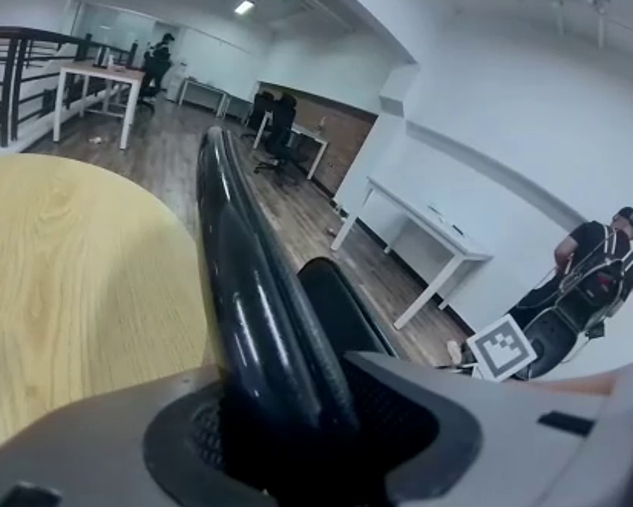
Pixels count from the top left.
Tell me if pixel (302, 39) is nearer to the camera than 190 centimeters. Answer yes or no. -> No
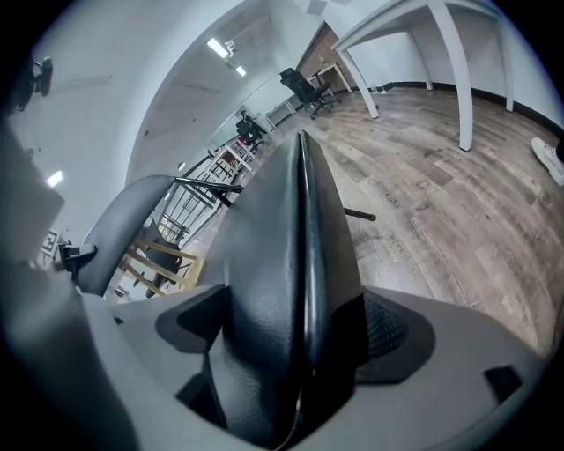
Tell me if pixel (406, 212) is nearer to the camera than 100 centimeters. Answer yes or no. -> Yes
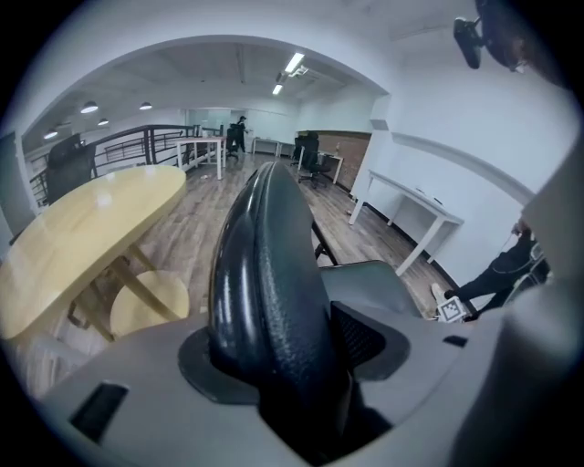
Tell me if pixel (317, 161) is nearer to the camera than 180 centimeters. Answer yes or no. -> No
